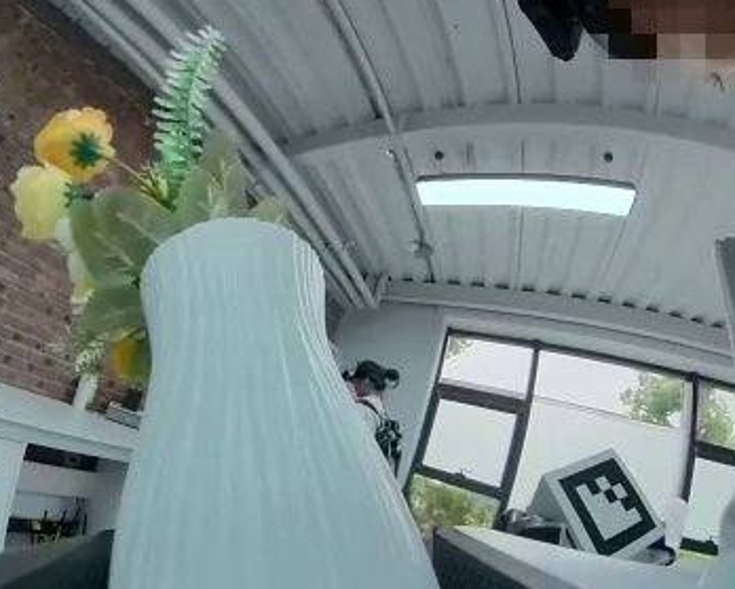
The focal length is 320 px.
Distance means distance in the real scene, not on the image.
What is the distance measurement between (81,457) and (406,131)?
8.711 ft

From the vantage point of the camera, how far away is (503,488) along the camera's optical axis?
2711mm

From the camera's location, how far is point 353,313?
3.891 meters

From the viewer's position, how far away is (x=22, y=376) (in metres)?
0.903

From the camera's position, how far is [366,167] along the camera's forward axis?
8.351ft

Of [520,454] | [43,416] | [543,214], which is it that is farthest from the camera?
[520,454]

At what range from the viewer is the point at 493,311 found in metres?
3.430

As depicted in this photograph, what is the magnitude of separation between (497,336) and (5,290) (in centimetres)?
406.8

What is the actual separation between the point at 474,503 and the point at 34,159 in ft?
13.665

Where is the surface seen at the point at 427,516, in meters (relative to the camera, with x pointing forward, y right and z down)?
(2.790, 0.734, 2.164)

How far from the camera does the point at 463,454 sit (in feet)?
9.962

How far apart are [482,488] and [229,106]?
3.696 meters

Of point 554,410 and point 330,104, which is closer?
point 330,104

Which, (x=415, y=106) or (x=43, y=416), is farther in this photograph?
(x=415, y=106)

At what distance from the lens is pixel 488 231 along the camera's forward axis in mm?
2814

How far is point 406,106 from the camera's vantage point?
2.035m

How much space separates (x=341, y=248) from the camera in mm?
2824

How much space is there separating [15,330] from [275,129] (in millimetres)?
2160

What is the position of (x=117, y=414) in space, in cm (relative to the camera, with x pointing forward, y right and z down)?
(120.0, -125.1, 55.6)

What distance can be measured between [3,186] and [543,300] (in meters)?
4.078

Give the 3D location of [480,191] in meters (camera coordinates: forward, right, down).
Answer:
(1.951, 0.660, -0.609)

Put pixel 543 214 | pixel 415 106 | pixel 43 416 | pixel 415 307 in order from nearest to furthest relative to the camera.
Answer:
pixel 43 416 → pixel 415 106 → pixel 543 214 → pixel 415 307
